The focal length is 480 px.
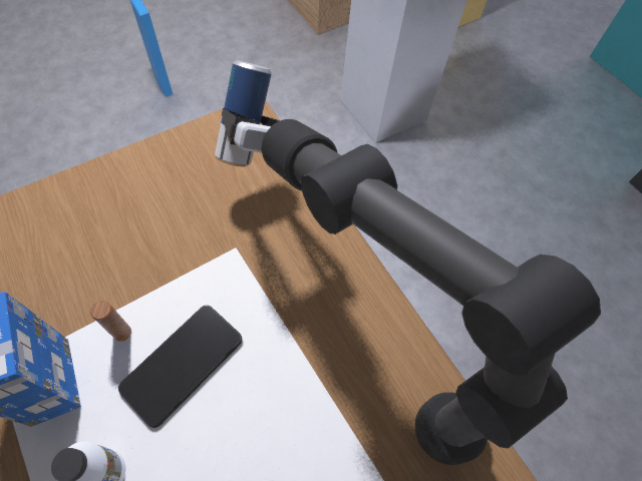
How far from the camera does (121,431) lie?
562mm

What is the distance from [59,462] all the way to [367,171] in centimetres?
40.3

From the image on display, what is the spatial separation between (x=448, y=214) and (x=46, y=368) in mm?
1504

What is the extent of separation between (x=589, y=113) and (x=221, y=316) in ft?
6.51

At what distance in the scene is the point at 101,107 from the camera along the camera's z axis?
1.98 meters

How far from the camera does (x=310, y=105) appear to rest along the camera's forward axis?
2.03 metres

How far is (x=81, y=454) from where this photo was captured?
17.90 inches

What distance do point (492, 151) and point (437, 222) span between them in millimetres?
1707

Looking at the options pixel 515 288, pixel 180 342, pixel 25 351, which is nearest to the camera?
pixel 515 288

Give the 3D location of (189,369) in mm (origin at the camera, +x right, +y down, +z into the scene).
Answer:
(-167, 163, 595)

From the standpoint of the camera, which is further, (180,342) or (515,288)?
(180,342)

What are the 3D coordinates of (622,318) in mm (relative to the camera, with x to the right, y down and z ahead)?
(959, 249, 1615)

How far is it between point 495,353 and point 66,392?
0.47 metres

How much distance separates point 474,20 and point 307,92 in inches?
36.55

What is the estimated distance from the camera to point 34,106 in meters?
1.97

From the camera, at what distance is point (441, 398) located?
57.2 centimetres

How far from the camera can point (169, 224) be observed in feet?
2.33

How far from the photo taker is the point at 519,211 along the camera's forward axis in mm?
1803

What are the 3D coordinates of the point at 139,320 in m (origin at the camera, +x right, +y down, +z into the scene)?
(-0.245, 0.108, 0.632)

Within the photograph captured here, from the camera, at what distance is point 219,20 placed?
2285 millimetres

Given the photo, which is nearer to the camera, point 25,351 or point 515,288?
point 515,288

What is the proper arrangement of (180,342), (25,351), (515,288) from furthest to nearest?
(180,342) → (25,351) → (515,288)

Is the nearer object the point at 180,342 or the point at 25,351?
the point at 25,351
